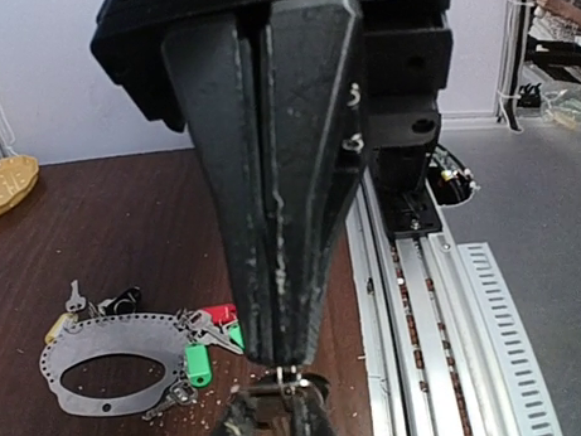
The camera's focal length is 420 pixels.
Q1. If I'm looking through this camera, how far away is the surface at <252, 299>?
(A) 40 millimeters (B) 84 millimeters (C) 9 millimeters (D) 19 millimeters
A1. (B)

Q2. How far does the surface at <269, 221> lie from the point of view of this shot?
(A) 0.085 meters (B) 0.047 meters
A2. (A)

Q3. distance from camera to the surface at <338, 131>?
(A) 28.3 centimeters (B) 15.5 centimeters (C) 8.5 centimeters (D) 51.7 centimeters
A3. (C)

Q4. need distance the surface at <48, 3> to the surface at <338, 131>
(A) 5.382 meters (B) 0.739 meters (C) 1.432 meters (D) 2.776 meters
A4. (B)

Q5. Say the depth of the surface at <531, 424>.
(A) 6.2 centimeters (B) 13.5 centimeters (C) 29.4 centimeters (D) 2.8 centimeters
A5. (C)

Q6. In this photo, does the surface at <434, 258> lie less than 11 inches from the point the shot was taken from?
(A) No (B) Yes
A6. (A)

